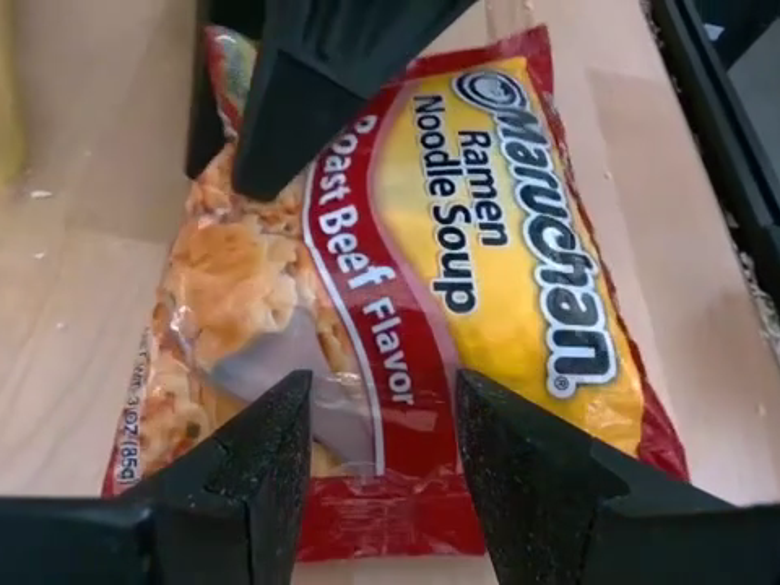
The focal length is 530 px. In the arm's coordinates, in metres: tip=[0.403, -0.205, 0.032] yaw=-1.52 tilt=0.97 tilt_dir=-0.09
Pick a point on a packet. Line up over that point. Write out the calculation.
Packet: at (460, 309)
Spot straight below the gripper: (371, 405)
Gap right in the picture ≈ 0.018 m
Gap up in the picture ≈ 0.018 m
Picture right, in the arm's axes = (cos(yaw), sin(yaw)) = (cos(-1.52), sin(-1.52)) = (0.051, -0.999)
Picture up, in the arm's axes = (-sin(yaw), cos(yaw)) = (0.999, 0.051)
Move = gap right × picture right + gap up × picture up = 0.018 × (0.051, -0.999) + 0.018 × (0.999, 0.051) = (0.019, -0.017) m
Target = tip + move = (0.403, -0.205) + (0.019, -0.017) = (0.422, -0.222) m
Length of the move = √(0.019² + (-0.017)²) = 0.025 m
Lined up to begin with (within 0.02 m)? 0.025 ≥ 0.02, so no
